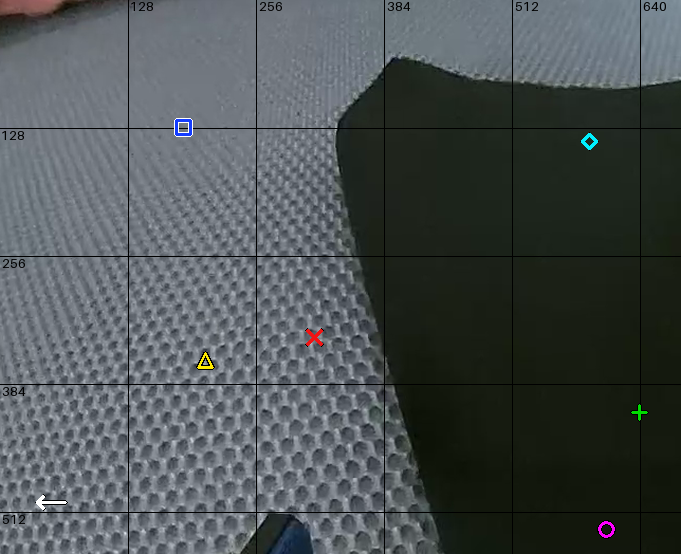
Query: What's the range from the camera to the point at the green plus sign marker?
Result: ~14.0 cm.
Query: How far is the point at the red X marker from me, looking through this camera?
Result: ~20.8 cm.
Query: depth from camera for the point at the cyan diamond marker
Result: ~20.0 cm.
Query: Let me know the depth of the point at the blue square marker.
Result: ~30.4 cm.
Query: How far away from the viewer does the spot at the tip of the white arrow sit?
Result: ~17.9 cm.
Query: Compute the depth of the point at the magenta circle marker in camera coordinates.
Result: ~12.6 cm.
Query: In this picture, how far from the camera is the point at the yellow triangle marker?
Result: ~20.7 cm.
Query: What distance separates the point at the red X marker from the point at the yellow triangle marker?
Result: ~3.6 cm.
